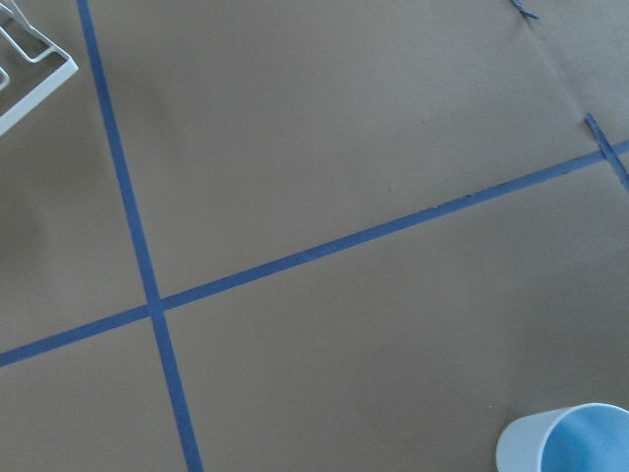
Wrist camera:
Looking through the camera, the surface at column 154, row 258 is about 35.7 centimeters away.
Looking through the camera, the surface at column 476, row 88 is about 41.6 centimeters away.
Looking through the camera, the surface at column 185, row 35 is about 42.8 centimeters away.
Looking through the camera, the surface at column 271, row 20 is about 43.6 centimeters away.
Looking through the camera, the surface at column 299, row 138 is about 39.5 centimeters away.
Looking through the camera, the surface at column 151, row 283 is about 35.1 centimeters away.
